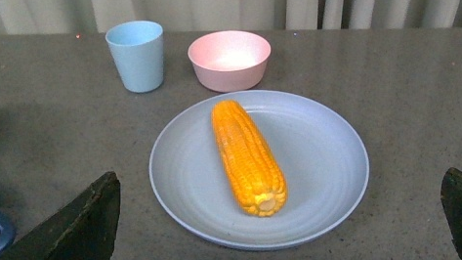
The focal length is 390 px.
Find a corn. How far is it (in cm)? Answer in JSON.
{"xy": [247, 156], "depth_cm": 37.1}
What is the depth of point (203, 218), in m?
0.37
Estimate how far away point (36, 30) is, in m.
0.73
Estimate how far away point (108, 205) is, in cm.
9.1
